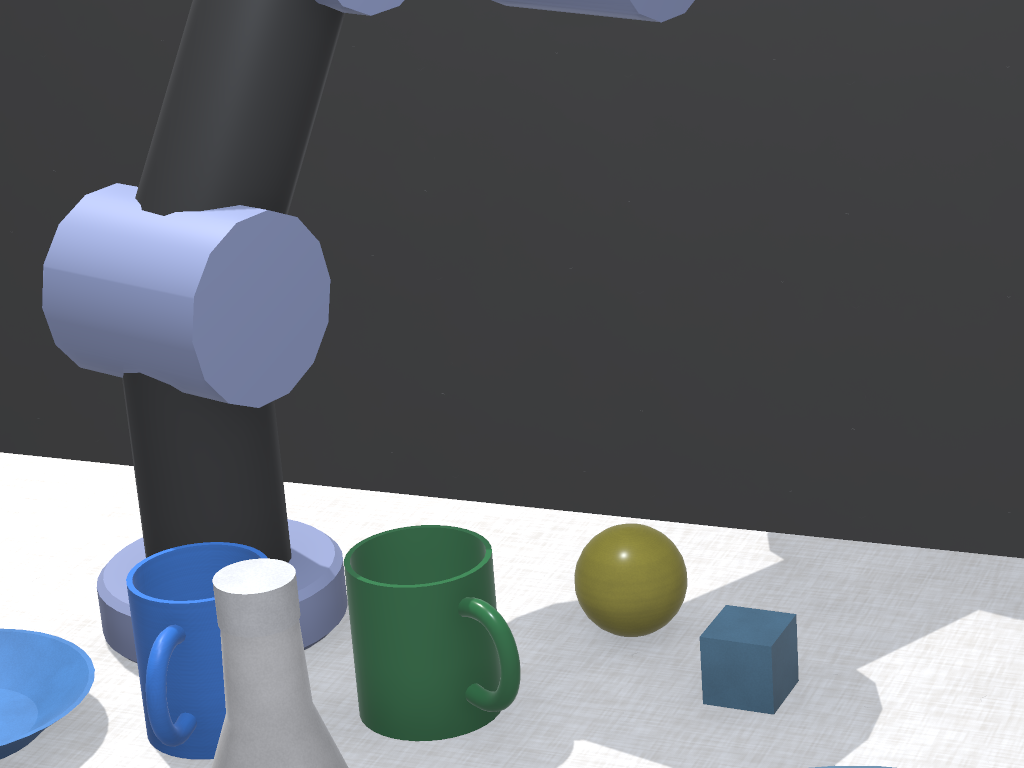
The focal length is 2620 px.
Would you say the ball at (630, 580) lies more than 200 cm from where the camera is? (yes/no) no
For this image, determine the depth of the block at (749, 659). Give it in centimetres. It's roughly 130 cm from the lens.
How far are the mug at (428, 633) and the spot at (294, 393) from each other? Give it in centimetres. Estimated: 50 cm.
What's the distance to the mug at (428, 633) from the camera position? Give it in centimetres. 128 cm.
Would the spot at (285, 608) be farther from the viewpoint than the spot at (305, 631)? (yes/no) no
